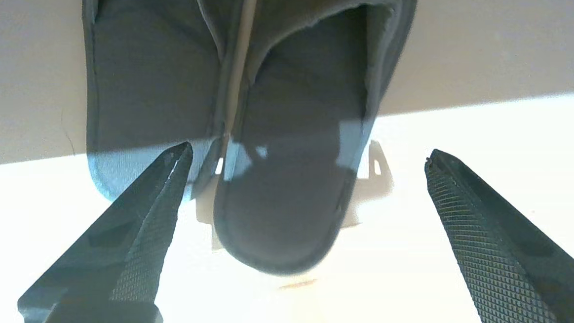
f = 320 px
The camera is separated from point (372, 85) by twenty-two centimetres.
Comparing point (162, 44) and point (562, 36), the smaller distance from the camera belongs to point (162, 44).
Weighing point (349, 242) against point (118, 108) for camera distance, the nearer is point (118, 108).
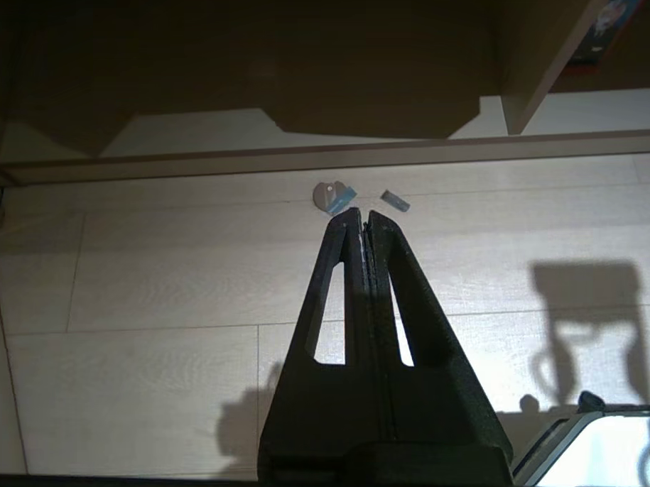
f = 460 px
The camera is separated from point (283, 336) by sixty-nine centimetres.
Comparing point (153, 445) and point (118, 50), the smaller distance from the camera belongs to point (153, 445).
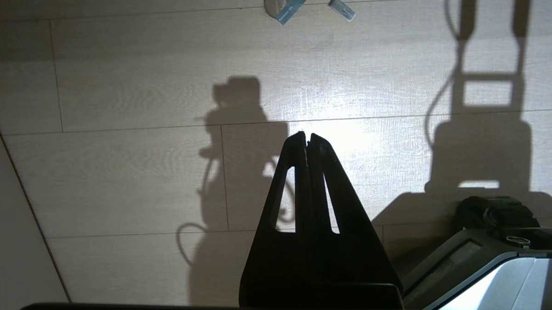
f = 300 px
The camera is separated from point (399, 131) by fifty-three centimetres.
